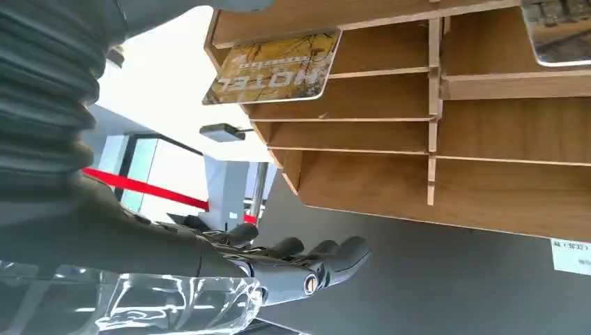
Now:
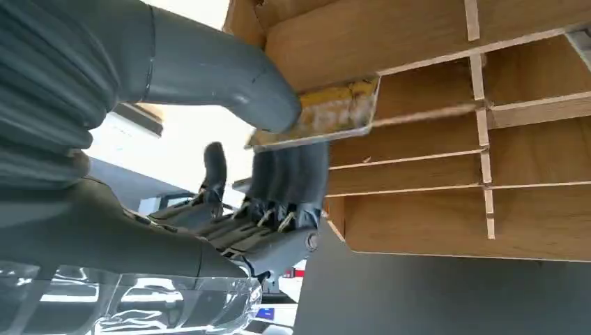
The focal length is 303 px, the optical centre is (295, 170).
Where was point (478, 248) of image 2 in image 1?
[418, 213]
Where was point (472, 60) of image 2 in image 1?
[431, 23]
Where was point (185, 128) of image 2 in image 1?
[146, 61]
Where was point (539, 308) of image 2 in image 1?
[461, 268]
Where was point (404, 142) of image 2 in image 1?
[360, 102]
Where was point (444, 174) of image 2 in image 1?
[394, 139]
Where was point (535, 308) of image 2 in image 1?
[458, 268]
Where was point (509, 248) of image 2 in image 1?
[443, 214]
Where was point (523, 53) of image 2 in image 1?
[484, 24]
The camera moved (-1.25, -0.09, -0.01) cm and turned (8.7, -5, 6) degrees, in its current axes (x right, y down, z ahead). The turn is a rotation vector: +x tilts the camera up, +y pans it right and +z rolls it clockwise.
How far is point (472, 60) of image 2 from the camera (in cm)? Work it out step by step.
In image 1: (431, 23)
Lens distortion: small
With the camera's turn undone = (431, 23) rotated by (-8.7, 5, -6) degrees = (440, 58)
Parallax in x = 440 - 472 = -32 px
Pixels from centre = 440 - 295 = 145 px
Depth = (focal length * move right - pixels from centre * move ahead) / parallax = (303 * (-1.25) - 145 * (-0.01)) / (-32) = (-378.75 - (-1.45)) / (-32) = -377.3 / (-32) = 11.8 cm
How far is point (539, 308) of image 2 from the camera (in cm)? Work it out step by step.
In image 1: (461, 268)
Lens distortion: small
With the camera's turn undone = (461, 268) rotated by (-8.7, 5, -6) degrees = (522, 307)
Parallax in x = 522 - 539 = -17 px
Pixels from centre = 522 - 295 = 227 px
Depth = (focal length * move right - pixels from centre * move ahead) / parallax = (303 * (-1.25) - 227 * (-0.01)) / (-17) = (-378.75 - (-2.27)) / (-17) = -376.48 / (-17) = 22.1 cm
